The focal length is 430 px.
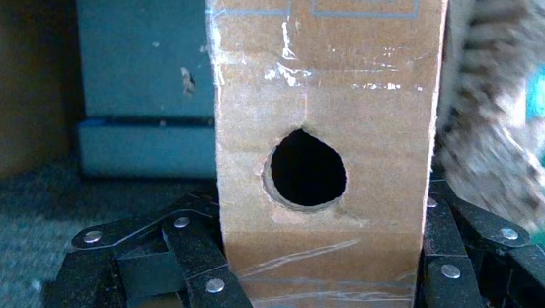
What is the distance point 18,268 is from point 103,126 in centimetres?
8.0

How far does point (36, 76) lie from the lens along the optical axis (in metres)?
0.271

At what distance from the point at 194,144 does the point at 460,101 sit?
6.20 inches

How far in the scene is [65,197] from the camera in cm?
23.0

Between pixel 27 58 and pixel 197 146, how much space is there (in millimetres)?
116

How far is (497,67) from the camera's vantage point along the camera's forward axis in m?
0.102

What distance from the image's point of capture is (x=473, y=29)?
0.108 meters

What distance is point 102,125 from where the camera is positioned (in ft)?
0.812

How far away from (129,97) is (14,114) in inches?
2.46

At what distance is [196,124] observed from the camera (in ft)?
0.806

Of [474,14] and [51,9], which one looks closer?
[474,14]

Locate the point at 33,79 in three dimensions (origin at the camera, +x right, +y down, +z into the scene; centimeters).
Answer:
(-14.1, -4.4, 26.8)

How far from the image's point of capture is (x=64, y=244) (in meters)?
0.206

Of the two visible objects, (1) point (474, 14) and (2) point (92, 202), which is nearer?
(1) point (474, 14)

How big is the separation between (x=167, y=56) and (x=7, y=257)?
126 mm

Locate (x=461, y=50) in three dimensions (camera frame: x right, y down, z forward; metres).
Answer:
(0.053, -0.029, 0.115)

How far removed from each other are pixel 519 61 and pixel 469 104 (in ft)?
0.078

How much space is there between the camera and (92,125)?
9.75 inches

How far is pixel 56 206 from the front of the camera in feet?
0.722

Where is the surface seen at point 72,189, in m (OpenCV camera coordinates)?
(-0.105, 0.019, 0.240)

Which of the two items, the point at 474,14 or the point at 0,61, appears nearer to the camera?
the point at 474,14
